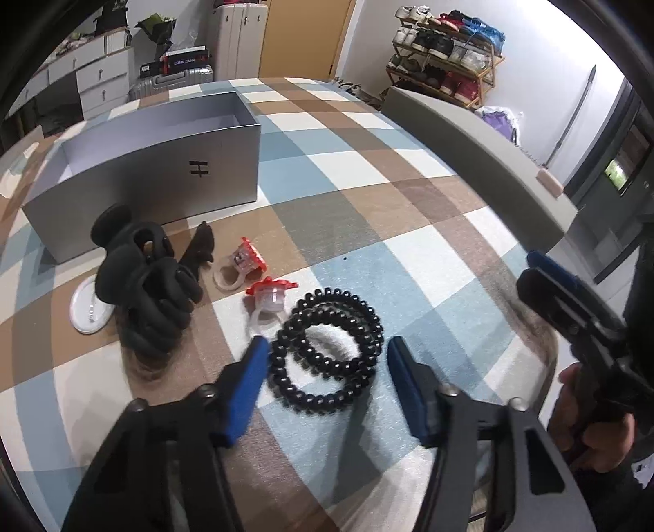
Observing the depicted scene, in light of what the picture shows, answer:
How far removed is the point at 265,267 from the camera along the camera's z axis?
0.460 ft

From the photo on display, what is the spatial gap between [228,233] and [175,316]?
8.4cm

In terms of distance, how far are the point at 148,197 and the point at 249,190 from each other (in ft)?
0.243

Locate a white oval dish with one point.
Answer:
[88, 309]

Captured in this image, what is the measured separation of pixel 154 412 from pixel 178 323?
0.042m

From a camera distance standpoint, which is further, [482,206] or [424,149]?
[424,149]

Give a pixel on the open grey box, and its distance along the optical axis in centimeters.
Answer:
[163, 164], 11.7 centimeters

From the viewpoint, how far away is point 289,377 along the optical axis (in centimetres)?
11.9

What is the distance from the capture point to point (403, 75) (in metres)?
1.126

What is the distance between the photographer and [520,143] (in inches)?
36.33

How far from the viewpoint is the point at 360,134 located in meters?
0.295

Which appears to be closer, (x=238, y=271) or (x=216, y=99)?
(x=238, y=271)

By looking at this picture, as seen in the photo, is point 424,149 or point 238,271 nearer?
point 238,271

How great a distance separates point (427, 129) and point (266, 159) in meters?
0.319

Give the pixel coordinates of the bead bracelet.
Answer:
(327, 352)

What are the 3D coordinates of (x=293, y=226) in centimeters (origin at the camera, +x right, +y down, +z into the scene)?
(-2.4, -3.7, 17.6)

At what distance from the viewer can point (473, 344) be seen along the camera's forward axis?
0.153 metres

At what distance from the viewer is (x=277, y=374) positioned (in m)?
0.112

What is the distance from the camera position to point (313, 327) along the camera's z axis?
137mm

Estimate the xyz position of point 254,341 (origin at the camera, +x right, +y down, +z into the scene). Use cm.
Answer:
(-3.3, 2.8, 10.9)

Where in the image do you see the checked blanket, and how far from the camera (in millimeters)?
(367, 197), 215 millimeters
